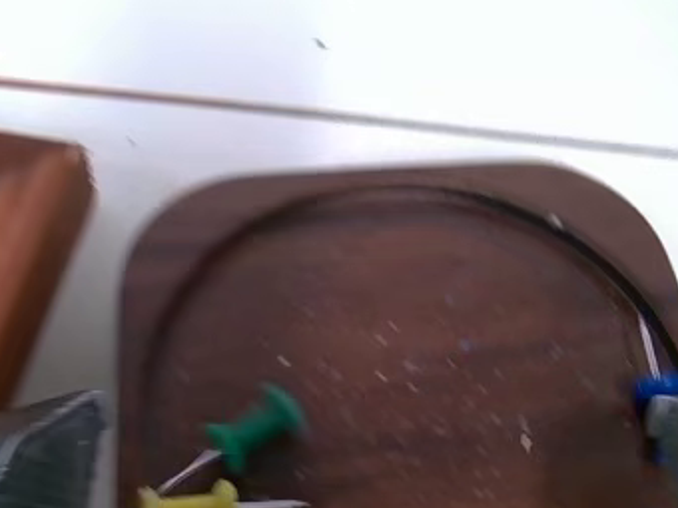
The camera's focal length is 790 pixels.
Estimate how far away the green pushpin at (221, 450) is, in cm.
12.2
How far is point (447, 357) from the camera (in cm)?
13.0
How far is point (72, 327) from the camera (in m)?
0.129
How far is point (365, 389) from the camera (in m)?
0.126
